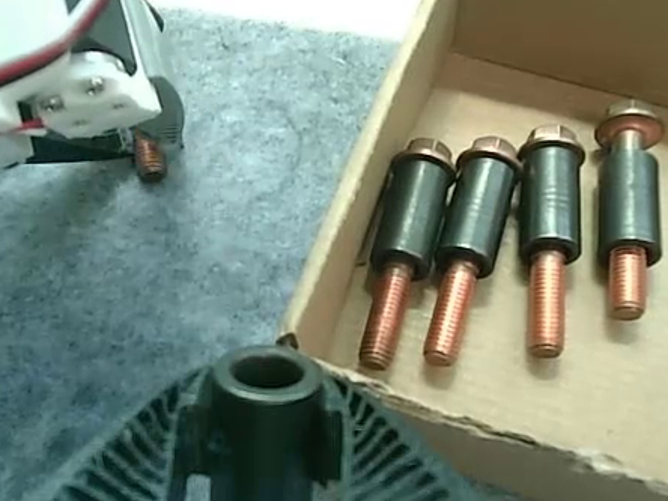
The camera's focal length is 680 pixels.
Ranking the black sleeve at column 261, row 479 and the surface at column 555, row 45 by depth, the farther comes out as the surface at column 555, row 45.
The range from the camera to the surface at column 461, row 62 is 255 millimeters.
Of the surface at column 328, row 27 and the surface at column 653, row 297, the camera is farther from the surface at column 328, row 27.
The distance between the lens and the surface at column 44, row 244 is 210 millimeters.
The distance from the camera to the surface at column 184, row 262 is 209 millimeters.
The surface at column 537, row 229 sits 202 millimeters from the camera.
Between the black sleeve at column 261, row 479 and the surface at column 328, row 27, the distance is 195 millimeters.
